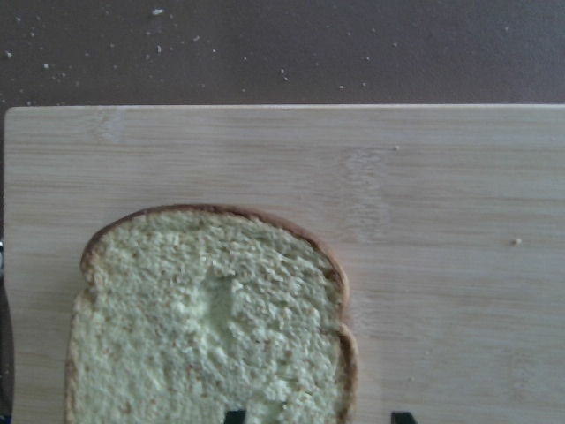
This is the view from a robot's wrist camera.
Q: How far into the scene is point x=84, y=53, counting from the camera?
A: About 19.8 cm.
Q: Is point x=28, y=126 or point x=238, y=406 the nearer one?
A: That's point x=238, y=406.
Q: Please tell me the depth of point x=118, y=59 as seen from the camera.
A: Depth: 19.5 cm.
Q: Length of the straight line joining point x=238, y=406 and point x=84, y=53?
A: About 17.6 cm, straight-line.
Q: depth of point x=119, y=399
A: Maybe 15.9 cm.
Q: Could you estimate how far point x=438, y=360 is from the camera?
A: I'd estimate 16.0 cm.
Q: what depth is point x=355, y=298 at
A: 16.4 cm.
